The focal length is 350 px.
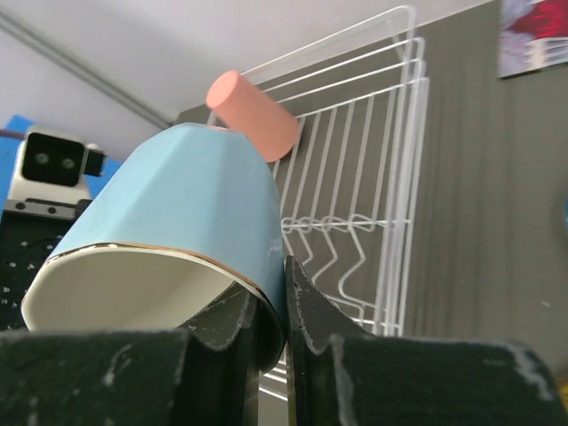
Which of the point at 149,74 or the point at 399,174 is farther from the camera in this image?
the point at 149,74

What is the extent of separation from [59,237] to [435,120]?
411 mm

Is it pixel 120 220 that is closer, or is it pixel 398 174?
pixel 120 220

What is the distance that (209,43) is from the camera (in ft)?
2.073

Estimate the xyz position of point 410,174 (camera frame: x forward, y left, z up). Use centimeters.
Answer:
(40.9, -14.9, 4.9)

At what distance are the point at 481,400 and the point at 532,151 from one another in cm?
39.4

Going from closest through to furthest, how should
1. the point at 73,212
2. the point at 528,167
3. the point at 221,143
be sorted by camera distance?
the point at 221,143
the point at 73,212
the point at 528,167

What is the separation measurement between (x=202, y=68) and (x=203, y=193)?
67.0 centimetres

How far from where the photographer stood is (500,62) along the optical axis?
0.391 m

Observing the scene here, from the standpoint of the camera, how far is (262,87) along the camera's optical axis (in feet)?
2.257

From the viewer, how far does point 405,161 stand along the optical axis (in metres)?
0.417

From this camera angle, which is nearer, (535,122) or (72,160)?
(72,160)

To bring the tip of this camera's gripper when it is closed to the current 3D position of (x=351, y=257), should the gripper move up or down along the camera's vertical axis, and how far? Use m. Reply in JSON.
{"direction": "down", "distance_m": 0.030}

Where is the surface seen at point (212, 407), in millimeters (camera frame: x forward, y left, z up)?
(39, 8, -22)

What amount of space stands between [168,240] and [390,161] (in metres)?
0.384

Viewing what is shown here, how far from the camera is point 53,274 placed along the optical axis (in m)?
0.105

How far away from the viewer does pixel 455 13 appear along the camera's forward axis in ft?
1.508

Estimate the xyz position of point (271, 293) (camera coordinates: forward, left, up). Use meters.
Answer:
(0.105, 0.004, -0.023)

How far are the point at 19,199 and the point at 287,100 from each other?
45.0cm

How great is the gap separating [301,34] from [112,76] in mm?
491

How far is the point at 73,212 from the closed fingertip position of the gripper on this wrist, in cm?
21.0

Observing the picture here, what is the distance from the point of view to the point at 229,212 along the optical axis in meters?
0.116

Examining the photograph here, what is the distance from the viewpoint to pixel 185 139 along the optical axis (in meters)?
0.142

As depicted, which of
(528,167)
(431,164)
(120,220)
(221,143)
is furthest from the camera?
(431,164)

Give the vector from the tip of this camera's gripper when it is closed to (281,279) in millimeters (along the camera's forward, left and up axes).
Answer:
(-29, -3, -2)

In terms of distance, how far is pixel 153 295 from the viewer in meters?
0.149

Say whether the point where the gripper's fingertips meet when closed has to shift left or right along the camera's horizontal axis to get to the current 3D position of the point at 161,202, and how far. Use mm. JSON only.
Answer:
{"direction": "left", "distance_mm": 34}
